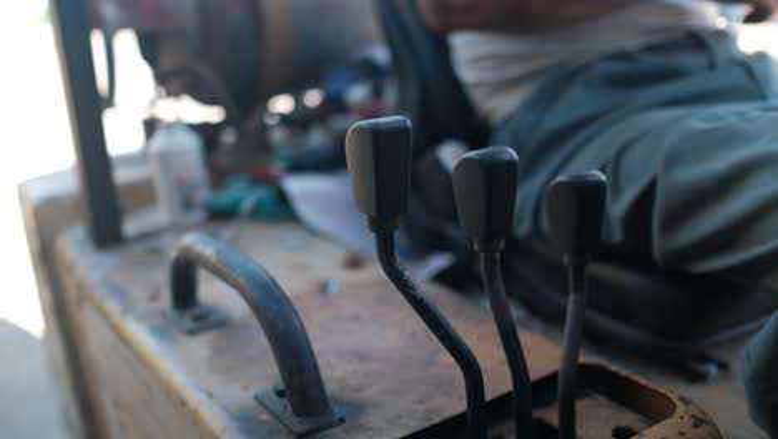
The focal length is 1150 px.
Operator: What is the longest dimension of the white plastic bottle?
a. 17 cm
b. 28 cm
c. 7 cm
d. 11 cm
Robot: a
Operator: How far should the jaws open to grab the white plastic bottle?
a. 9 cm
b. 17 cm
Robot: a
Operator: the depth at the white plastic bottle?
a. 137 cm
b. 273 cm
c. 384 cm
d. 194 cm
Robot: d
